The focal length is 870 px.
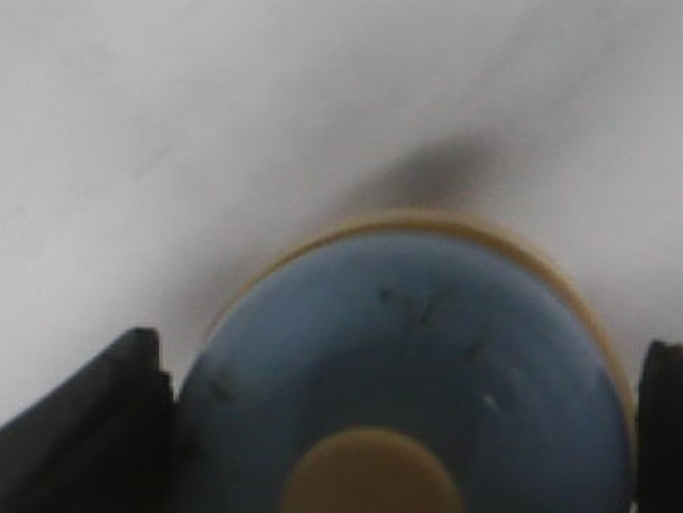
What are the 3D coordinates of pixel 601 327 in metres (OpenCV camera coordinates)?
(0.047, 0.013, 0.156)

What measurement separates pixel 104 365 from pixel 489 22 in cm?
10.1

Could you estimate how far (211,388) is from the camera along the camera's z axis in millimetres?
103

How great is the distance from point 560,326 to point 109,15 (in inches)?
4.47

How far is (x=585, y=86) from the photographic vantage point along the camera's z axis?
16.4 cm

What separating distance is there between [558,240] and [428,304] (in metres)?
0.076

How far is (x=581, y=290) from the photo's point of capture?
164mm

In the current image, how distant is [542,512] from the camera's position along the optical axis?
0.094 meters

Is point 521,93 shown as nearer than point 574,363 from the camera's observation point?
No

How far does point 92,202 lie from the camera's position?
174mm

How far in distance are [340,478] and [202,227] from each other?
0.090 m

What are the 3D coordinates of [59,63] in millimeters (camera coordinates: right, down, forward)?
(-54, -37, 172)

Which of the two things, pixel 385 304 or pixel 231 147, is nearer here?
pixel 385 304

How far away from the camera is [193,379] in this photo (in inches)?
4.20

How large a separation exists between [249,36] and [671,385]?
0.341 feet

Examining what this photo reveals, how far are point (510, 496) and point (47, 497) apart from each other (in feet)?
0.149

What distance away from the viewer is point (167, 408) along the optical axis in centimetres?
11.2

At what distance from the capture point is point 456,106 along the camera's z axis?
167 millimetres

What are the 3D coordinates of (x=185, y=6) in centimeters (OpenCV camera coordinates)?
(-3.0, -4.8, 17.0)

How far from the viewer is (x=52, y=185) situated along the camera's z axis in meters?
0.174

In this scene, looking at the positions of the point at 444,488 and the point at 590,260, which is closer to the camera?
the point at 444,488
